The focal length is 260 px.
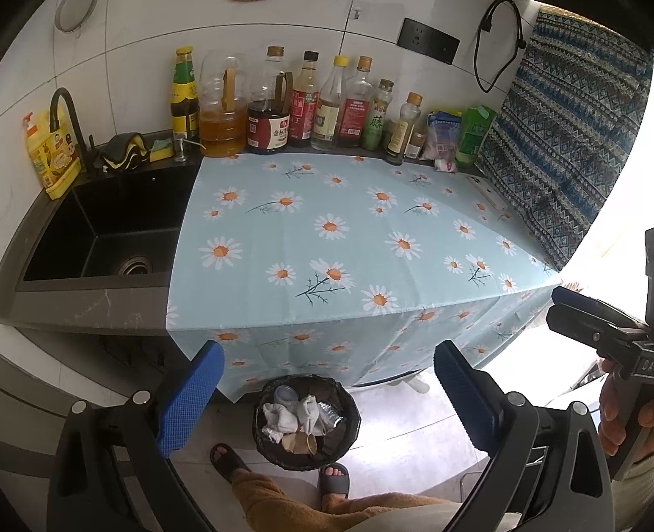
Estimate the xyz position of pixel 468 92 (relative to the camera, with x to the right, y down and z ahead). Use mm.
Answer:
(421, -521, 571)

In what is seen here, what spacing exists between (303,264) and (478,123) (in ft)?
2.34

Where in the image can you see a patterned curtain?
(575, 136)

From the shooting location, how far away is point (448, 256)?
45.3 cm

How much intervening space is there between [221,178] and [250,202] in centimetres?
10.6

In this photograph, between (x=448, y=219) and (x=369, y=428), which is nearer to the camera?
(x=448, y=219)

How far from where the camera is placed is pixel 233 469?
72.6 cm

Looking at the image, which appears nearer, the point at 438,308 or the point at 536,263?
the point at 438,308

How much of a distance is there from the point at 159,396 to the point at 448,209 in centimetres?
61.7

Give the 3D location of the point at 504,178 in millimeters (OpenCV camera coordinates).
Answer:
(567, -282, 663)

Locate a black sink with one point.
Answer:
(101, 229)

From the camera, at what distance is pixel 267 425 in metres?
0.54

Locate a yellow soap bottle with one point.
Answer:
(51,153)

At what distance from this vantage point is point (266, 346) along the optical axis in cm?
38.0

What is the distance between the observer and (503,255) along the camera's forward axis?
495 millimetres

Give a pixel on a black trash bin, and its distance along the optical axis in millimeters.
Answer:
(305, 420), 543 millimeters

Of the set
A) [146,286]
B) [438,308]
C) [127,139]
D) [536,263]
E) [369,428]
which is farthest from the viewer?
[369,428]

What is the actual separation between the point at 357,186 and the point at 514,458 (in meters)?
0.54

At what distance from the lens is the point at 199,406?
8.2cm

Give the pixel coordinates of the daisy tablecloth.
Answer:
(351,242)

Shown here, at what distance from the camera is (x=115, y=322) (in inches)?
10.58

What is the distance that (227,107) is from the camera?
17.66 inches
